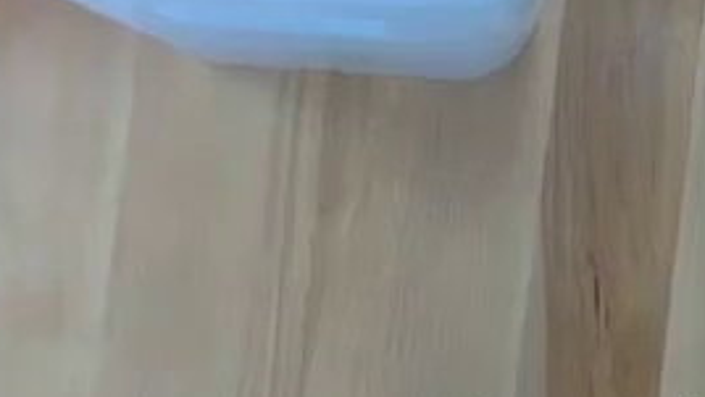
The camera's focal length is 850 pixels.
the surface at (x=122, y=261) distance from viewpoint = 0.290 m
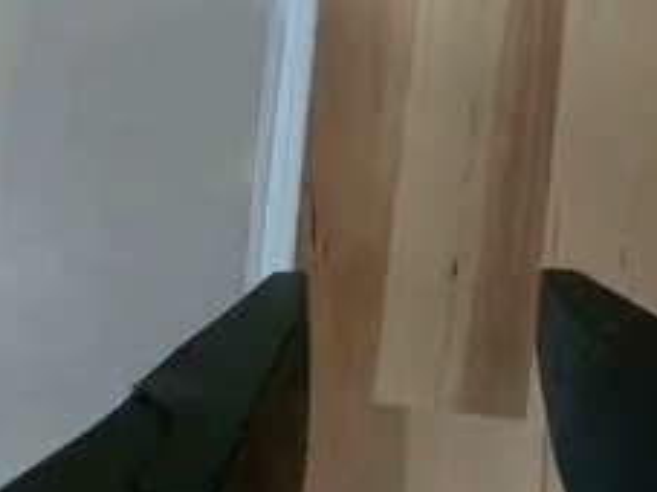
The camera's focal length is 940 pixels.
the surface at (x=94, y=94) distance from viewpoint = 0.272 m
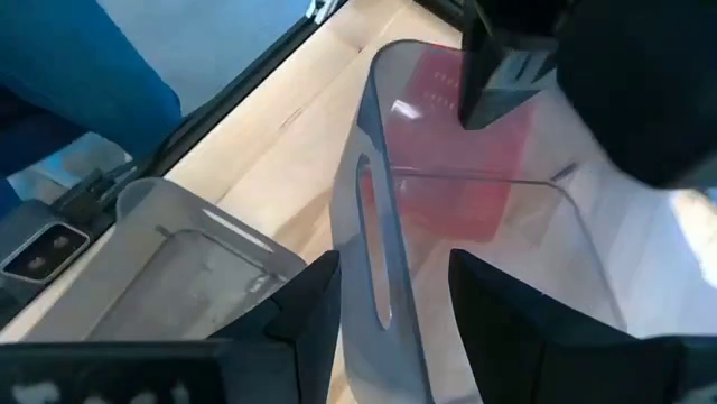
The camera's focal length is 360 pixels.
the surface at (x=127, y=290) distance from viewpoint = 0.267 m
